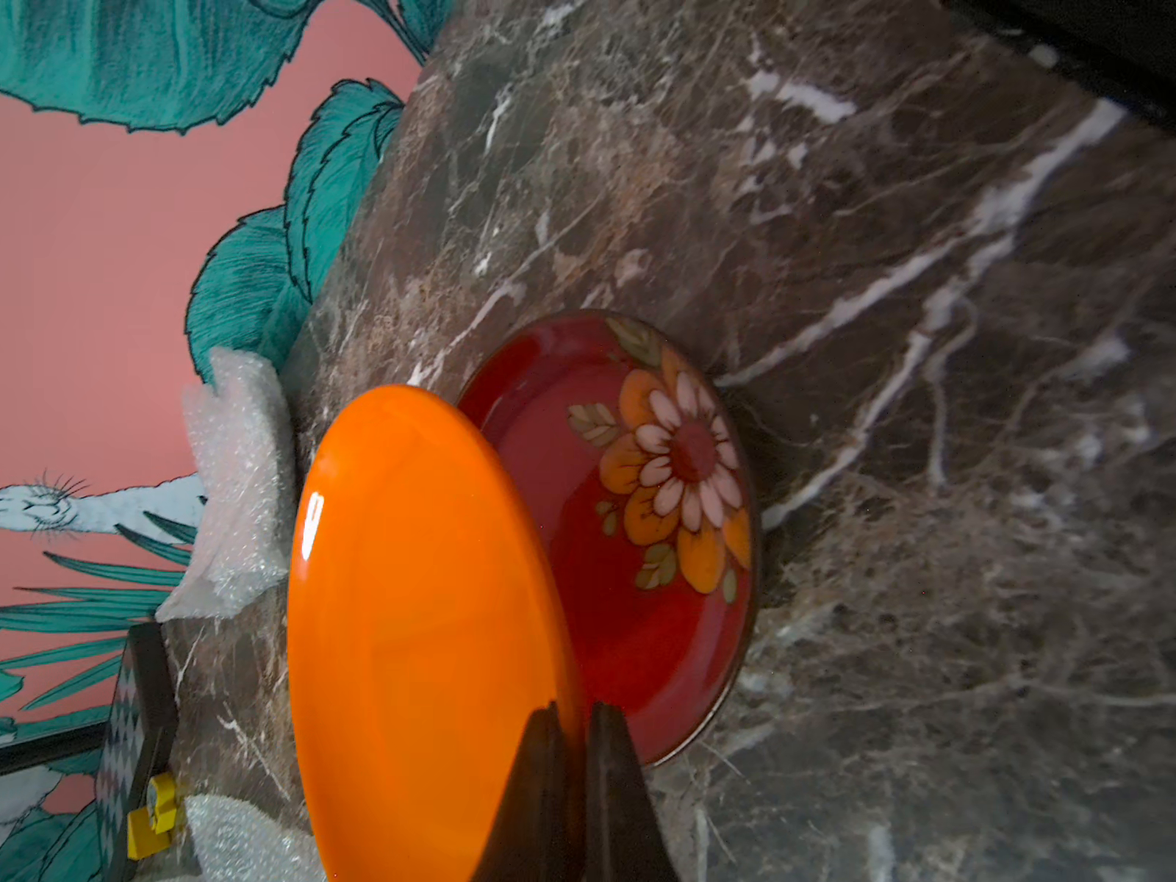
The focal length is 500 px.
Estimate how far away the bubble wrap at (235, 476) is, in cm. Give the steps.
True span ≈ 20.2 cm
Edge pixels: (219, 616), (251, 353)
Span in pixels = sqrt((251 - 219)^2 + (616 - 353)^2) = 265 px
Depth = focal length * true span / span in pixels = 500 * 20.2 / 265 = 38.1 cm
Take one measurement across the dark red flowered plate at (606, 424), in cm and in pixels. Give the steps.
True span ≈ 13.4 cm
Edge pixels: (552, 317), (720, 701)
Span in pixels = sqrt((720 - 552)^2 + (701 - 317)^2) = 419 px
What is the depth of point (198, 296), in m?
0.380
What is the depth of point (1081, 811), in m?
0.109
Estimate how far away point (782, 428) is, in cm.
15.4
